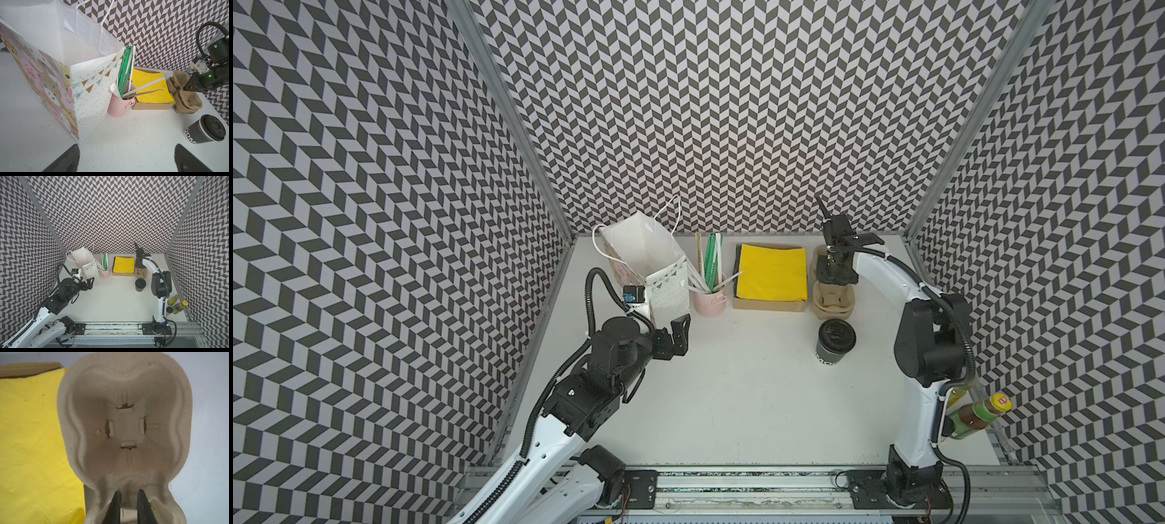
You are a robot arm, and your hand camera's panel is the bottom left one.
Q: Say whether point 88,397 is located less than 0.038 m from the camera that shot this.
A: no
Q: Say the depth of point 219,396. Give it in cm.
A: 16.9 cm
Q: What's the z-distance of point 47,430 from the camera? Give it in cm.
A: 14.5 cm
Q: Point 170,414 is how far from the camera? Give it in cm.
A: 7.6 cm
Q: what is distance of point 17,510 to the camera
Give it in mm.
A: 147 mm
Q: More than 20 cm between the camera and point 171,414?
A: no
